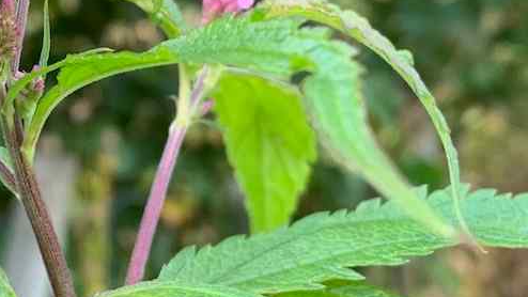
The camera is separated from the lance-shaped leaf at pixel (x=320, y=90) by 251mm.
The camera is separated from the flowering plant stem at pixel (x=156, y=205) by 333mm.
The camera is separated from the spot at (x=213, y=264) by 322mm.
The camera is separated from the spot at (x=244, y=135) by 367mm.
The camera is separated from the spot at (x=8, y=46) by 291mm.
